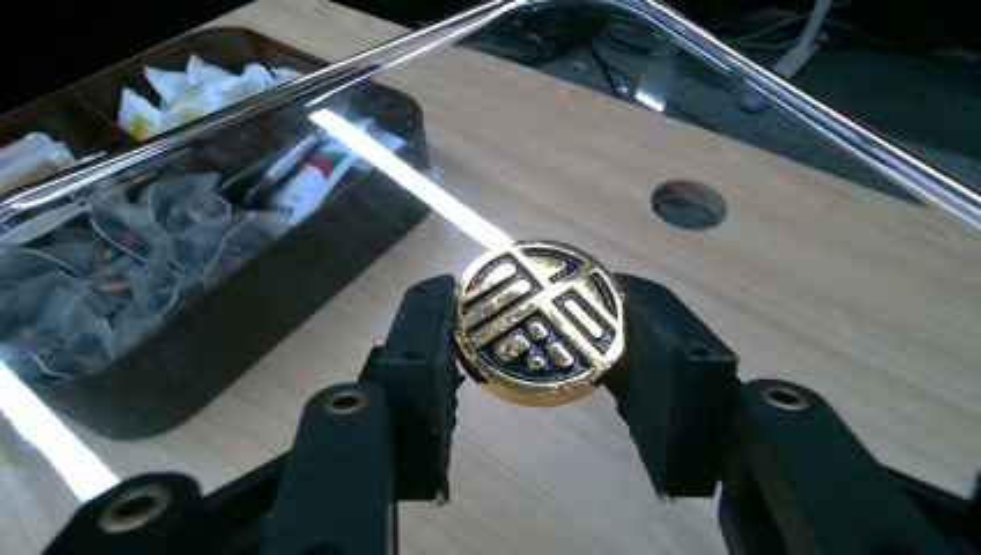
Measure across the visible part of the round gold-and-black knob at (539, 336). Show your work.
True size: about 3.1 cm
Edges: (539, 241), (539, 405)
Size in pixels = 405 - 241 = 164 px
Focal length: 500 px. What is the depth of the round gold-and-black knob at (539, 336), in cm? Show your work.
Distance from the camera = focal length * true size / size in pixels = 500 * 3.1 / 164 = 9.5 cm
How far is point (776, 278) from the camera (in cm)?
29.9
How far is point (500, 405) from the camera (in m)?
0.257
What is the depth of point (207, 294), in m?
0.233
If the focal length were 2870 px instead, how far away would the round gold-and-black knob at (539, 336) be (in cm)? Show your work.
Distance from the camera = focal length * true size / size in pixels = 2870 * 3.1 / 164 = 54.2 cm
